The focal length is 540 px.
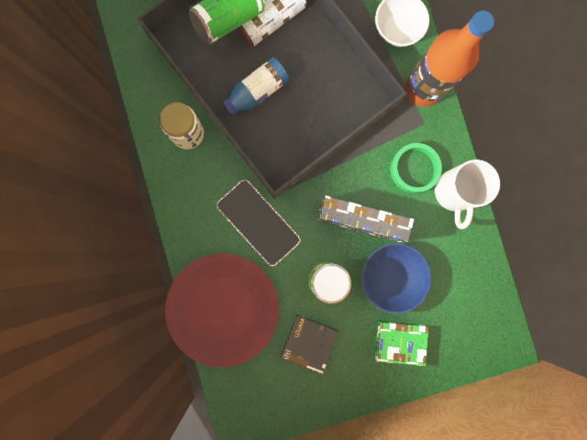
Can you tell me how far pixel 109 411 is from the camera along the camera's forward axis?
97.3 cm

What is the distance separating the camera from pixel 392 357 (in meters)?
0.98

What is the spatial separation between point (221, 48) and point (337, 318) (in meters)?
0.56

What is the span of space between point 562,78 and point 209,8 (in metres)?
1.32

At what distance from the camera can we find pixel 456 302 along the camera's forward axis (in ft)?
3.36

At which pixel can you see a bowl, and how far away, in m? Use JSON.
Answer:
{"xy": [395, 278], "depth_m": 1.018}

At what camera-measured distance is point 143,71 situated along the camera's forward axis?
103.3 cm

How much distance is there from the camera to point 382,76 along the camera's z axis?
3.279 feet

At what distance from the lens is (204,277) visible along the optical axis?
1.00 meters

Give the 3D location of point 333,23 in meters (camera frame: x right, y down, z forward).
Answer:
(0.076, -0.376, 1.032)

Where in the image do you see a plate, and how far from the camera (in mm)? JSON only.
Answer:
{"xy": [222, 310], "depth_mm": 1006}

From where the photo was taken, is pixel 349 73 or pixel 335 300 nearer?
pixel 335 300

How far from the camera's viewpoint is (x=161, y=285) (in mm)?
1650

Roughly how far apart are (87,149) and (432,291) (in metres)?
0.86

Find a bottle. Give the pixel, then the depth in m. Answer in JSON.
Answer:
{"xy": [257, 87], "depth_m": 0.981}

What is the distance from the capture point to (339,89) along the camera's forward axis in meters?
1.04

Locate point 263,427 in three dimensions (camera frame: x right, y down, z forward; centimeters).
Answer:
(-5.5, 38.4, 100.0)

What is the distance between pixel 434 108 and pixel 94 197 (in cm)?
77.0

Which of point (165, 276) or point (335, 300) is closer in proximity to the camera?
point (335, 300)

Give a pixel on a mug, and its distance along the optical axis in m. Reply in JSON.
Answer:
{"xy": [469, 186], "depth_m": 1.032}

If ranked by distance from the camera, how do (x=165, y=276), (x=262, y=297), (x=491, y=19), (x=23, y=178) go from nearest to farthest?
(x=491, y=19)
(x=23, y=178)
(x=262, y=297)
(x=165, y=276)
